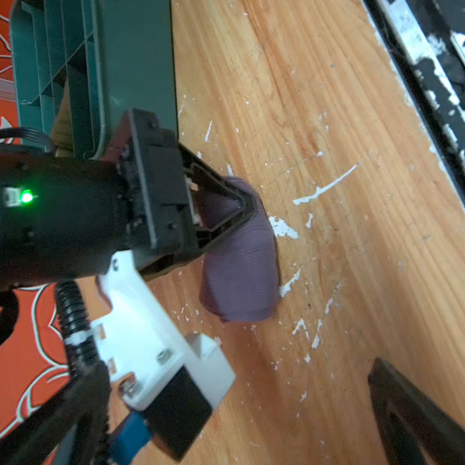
the depth at the green tray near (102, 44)?
A) 209 mm
B) 121 mm
C) 625 mm
D) 362 mm
Answer: A
You're looking through the wrist camera. How would you move to aim straight at the green tray?
A) left by 105 mm and up by 115 mm
B) left by 105 mm and down by 115 mm
C) right by 105 mm and up by 115 mm
D) right by 105 mm and down by 115 mm
Answer: A
